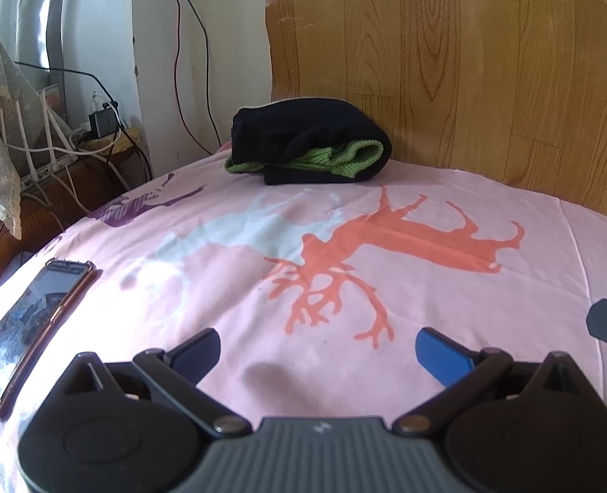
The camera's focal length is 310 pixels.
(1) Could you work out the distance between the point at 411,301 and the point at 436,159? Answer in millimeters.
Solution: approx. 315 mm
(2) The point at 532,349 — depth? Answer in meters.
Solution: approx. 0.141 m
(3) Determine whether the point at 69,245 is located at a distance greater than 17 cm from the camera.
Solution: yes
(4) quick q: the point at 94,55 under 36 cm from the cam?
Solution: no
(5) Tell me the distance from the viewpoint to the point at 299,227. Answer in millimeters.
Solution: approx. 277 mm
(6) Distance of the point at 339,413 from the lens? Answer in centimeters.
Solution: approx. 13.2 cm
